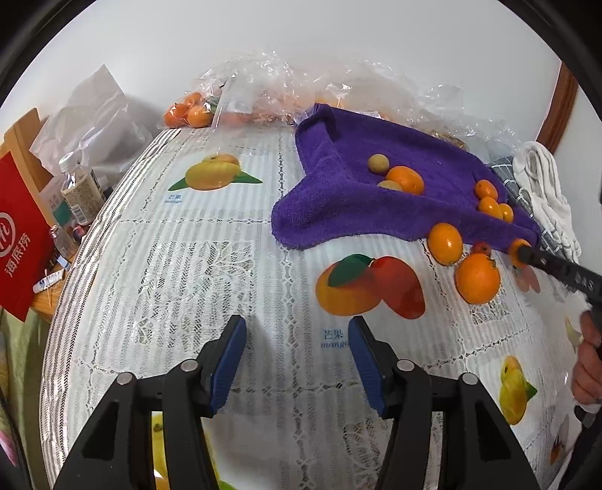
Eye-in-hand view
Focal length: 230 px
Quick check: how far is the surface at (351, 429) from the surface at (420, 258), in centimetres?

14.2 cm

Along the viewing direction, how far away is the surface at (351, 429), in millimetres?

96 mm

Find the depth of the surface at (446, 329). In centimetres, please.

13.8 cm

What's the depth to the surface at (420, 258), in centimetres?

17.5 cm

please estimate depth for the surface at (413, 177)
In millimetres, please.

194 mm

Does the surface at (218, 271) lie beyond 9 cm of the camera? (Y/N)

Y

